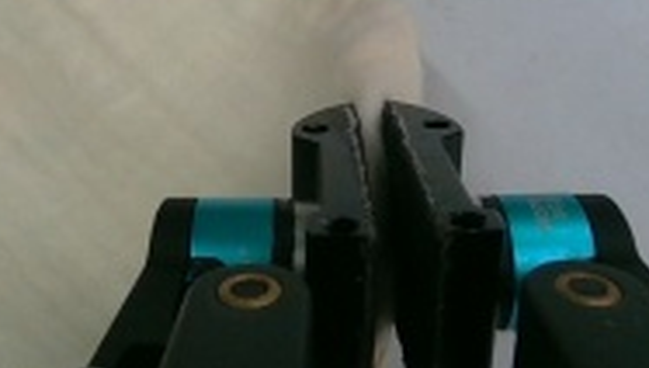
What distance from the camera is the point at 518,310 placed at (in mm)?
74

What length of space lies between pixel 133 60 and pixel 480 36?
64 millimetres

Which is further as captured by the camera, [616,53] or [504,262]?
[616,53]

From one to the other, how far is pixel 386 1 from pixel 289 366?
0.256ft

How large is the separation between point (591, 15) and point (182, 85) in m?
0.077

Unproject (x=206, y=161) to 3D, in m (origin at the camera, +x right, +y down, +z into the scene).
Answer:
(-0.019, -0.004, 0.122)

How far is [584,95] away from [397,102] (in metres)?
0.045

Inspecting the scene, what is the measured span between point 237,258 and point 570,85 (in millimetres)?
80

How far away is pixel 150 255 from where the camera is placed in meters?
0.084

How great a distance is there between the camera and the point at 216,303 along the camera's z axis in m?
0.069

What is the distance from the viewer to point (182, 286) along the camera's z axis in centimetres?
8.1

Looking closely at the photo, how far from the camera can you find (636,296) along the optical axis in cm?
7.1

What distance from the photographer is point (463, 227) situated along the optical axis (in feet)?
0.263

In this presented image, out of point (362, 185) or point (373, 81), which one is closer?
point (362, 185)

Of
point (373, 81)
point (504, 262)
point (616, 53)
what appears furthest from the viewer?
point (616, 53)

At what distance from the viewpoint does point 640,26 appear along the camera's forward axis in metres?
0.141

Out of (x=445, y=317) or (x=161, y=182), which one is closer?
(x=445, y=317)

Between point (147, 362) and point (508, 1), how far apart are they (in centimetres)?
10.2

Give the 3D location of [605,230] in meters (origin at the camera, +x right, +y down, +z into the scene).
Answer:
(0.030, 0.005, 0.083)

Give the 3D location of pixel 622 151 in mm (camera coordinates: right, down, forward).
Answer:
(51, -6, 131)

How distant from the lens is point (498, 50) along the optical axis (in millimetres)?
140

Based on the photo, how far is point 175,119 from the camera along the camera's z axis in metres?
0.127

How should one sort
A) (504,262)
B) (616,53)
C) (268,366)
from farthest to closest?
(616,53) → (504,262) → (268,366)
